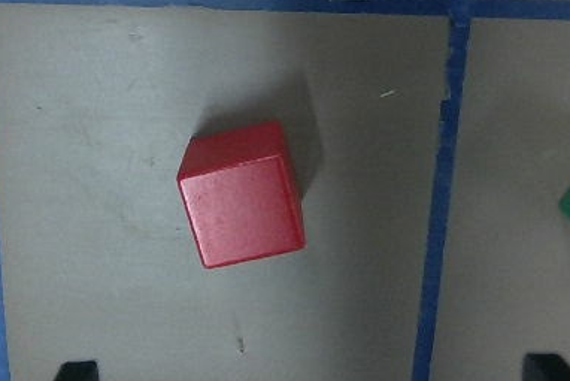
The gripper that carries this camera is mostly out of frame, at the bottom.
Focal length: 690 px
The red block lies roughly fifteen centimetres from the fingertips.
